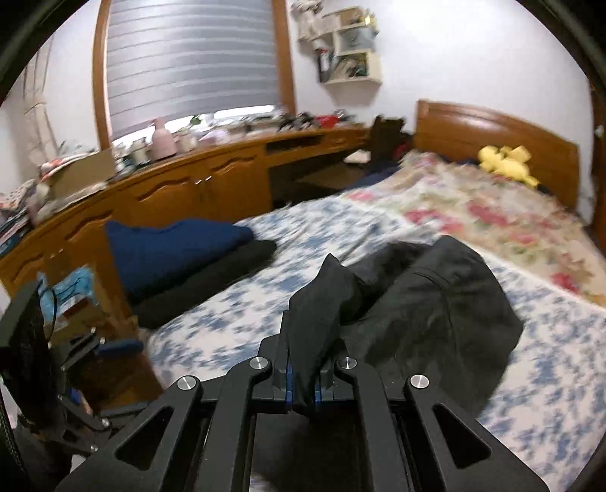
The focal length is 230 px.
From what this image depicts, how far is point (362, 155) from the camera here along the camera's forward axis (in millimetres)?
1637

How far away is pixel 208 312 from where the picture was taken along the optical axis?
16.51 inches

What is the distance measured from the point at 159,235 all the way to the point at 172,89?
1.203 m

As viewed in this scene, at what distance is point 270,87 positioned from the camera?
147.9cm

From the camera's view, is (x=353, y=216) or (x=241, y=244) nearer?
(x=241, y=244)

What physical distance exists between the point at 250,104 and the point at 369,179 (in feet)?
3.436

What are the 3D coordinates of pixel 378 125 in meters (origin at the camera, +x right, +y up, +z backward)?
(0.404, 0.679, -1.056)

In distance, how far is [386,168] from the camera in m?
1.290

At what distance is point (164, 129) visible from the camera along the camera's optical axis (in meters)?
0.957

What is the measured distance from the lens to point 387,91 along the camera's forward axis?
4.994 feet

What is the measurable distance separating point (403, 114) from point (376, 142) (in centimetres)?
77.7

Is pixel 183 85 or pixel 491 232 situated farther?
pixel 183 85

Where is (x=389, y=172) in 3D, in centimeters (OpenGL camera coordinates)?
(50.2, 47.4, -122.6)

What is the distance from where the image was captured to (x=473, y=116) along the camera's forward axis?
3.683 ft

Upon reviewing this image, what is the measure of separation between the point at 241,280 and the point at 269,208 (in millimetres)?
903

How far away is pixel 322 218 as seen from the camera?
76.7cm

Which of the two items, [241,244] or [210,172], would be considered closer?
[241,244]

